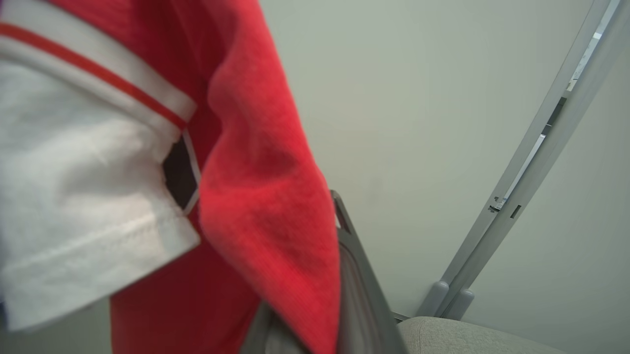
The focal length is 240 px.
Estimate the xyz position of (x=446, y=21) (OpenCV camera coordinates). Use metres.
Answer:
(0.253, -0.297, 0.451)

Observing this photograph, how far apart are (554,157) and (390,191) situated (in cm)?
35.2

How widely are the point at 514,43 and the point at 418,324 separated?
1.794 feet

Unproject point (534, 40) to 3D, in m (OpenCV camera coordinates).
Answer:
(0.420, -0.261, 0.437)

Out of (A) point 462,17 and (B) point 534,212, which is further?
(B) point 534,212

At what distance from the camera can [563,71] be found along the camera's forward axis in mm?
447

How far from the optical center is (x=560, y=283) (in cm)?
57.0

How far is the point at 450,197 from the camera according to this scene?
1.861ft

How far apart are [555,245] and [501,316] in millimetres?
243

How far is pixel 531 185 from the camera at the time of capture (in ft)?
1.724

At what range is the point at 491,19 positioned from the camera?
17.24 inches

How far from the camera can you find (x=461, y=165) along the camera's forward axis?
21.30 inches

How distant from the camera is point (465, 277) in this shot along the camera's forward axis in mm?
618

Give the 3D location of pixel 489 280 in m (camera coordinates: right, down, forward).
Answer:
(0.451, 0.270, 0.607)

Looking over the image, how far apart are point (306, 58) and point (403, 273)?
1.954ft

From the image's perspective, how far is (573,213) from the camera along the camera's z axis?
0.518m

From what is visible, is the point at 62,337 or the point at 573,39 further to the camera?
the point at 62,337

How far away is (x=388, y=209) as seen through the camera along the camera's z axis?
0.604 metres

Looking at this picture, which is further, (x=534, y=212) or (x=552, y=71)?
(x=534, y=212)

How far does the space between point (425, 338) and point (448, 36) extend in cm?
53.6

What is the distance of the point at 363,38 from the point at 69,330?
0.906 m
